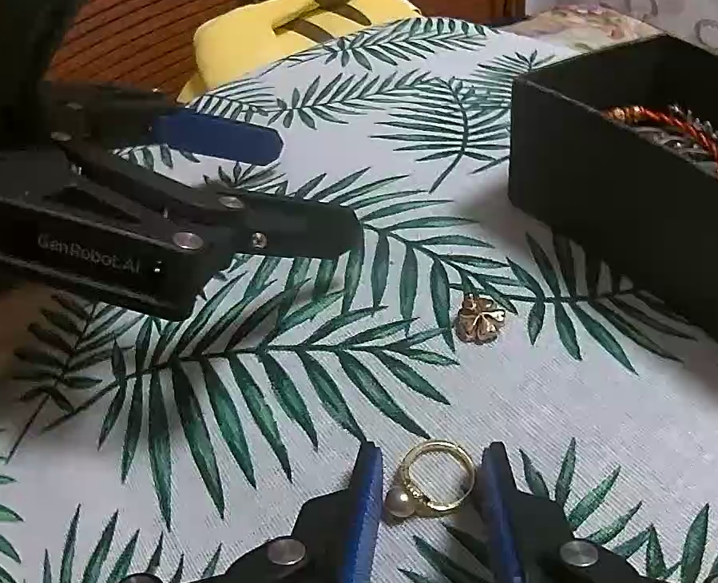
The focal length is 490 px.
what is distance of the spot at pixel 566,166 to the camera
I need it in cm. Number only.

15.8

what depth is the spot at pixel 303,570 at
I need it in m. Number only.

0.074

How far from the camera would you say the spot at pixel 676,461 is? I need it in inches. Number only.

4.4

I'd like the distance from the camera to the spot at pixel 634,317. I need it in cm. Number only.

14.8

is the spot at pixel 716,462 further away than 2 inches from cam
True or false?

True.

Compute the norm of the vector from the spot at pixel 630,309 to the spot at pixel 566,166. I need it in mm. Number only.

55

